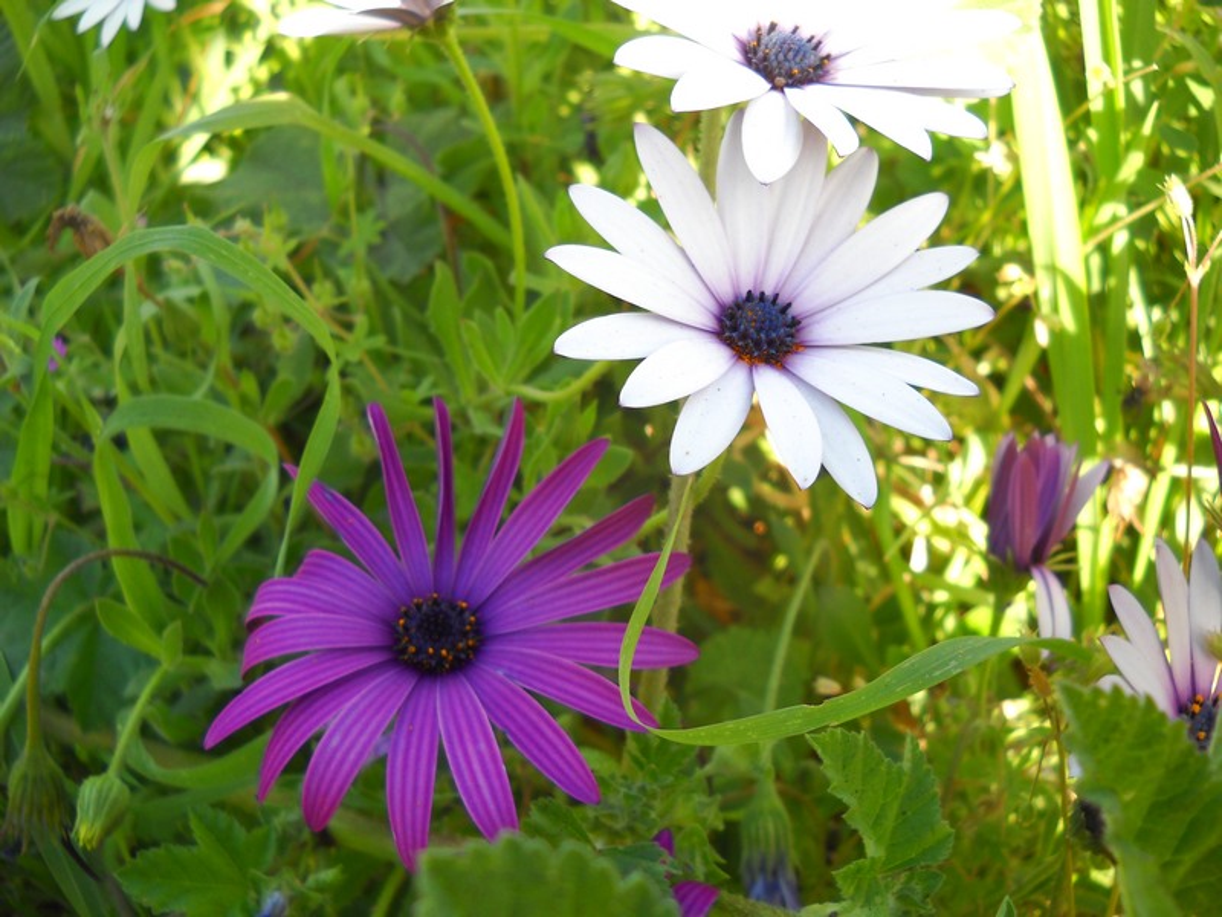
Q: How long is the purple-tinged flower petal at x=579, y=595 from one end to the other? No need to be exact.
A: ~3 centimetres
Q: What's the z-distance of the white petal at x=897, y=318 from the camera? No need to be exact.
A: ~23 centimetres
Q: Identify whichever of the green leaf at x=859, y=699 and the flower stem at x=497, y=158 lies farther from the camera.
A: The flower stem
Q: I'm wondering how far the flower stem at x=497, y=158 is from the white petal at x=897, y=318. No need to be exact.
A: ~8 centimetres
